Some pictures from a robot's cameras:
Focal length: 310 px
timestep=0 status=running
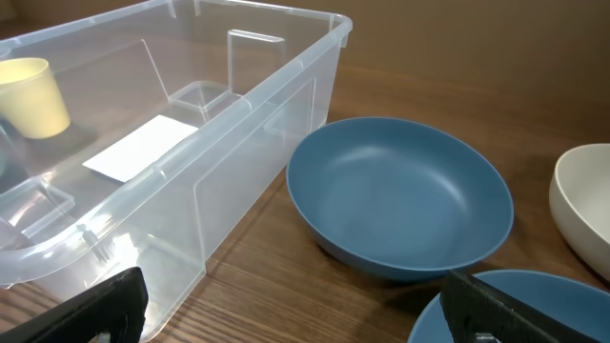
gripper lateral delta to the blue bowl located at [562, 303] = 175 millimetres right
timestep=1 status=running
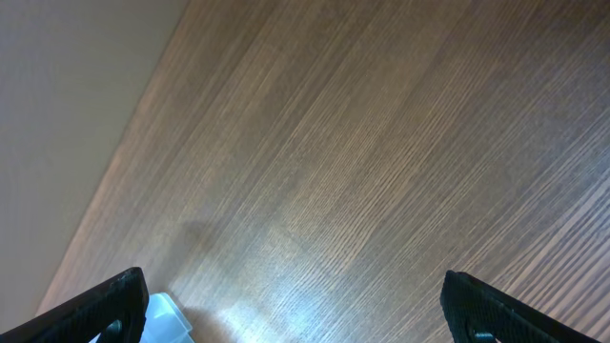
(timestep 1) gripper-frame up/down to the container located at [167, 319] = 268 millimetres down
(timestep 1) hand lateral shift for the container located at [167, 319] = 174 millimetres left
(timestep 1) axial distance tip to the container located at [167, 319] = 207 millimetres
